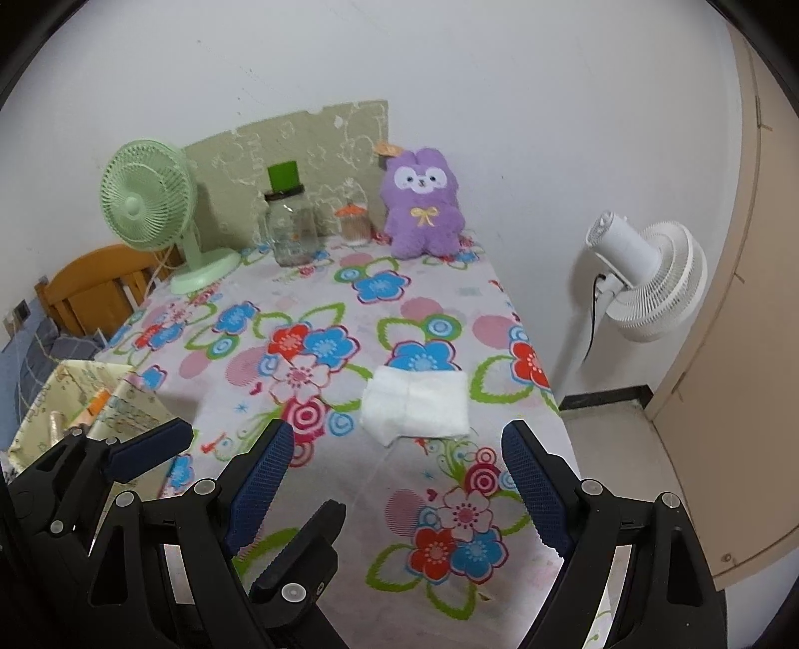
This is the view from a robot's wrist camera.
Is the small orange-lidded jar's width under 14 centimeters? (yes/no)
Yes.
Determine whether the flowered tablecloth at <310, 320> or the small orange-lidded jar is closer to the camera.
The flowered tablecloth.
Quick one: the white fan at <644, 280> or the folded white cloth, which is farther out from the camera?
The white fan.
